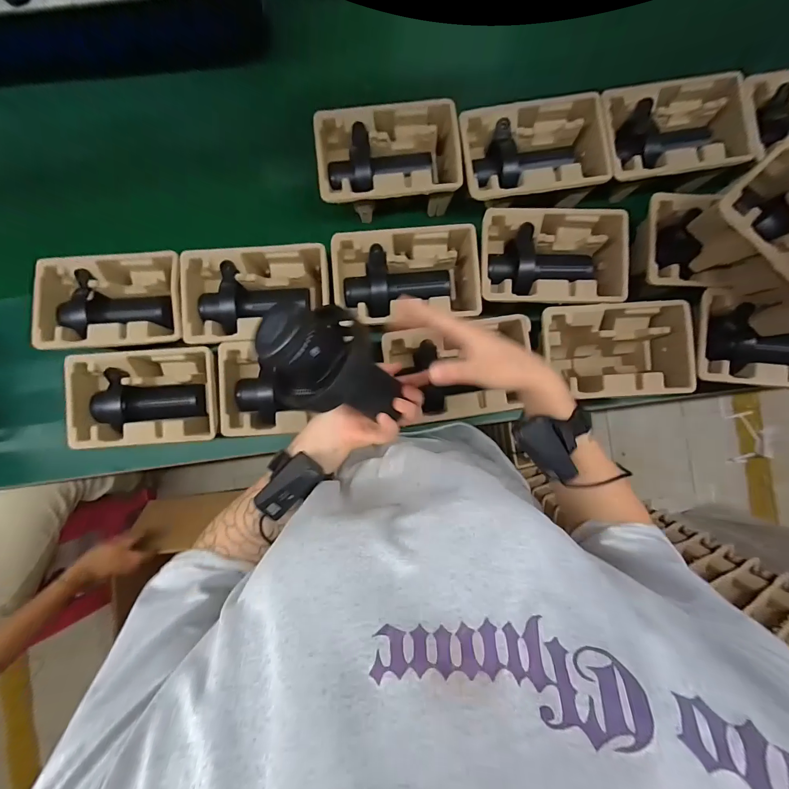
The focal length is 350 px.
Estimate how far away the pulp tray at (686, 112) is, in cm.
57.2
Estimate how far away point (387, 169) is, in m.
0.550
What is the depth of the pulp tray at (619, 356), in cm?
59.2
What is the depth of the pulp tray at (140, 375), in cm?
57.3
